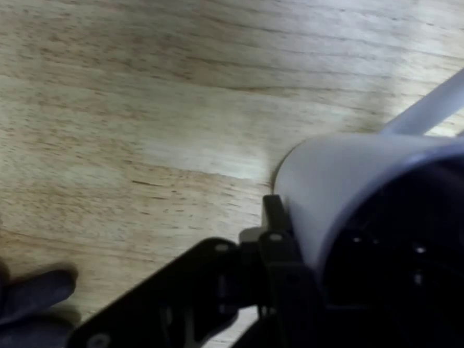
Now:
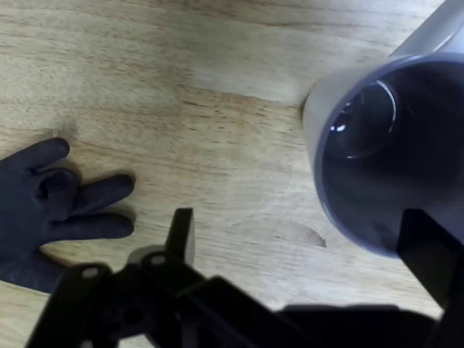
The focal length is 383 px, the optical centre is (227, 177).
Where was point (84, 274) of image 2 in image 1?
on the gripper
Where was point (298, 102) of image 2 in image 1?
[269, 179]
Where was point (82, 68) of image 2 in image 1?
[1, 142]
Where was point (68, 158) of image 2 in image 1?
out of view
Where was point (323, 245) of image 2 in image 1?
hidden
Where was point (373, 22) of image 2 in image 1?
[357, 85]
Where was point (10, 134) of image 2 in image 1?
out of view
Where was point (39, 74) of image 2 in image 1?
out of view
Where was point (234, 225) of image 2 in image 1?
hidden
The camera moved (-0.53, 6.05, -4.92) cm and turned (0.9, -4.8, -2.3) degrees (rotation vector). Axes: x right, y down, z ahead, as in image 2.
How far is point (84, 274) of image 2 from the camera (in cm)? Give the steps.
In image 1: it moves with the camera, so can't triangulate
Estimated depth ≈ 10.5 cm
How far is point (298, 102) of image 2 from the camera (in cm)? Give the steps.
In image 1: (269, 179)
Lens distortion: small
Corrected for the turn = (269, 179) rotated by (-0.9, 4.8, 2.3) degrees = (302, 187)
Parallax in y = 187 - 102 = 85 px
Pixels from centre = 187 - 177 = 10 px
Depth = (focal length × move down - pixels from centre × move ahead) / parallax = (383 × 6.05 - 10 × (-4.92)) / 85 = (2317.15 - (-49.2)) / 85 = 2366.35 / 85 = 27.8 cm
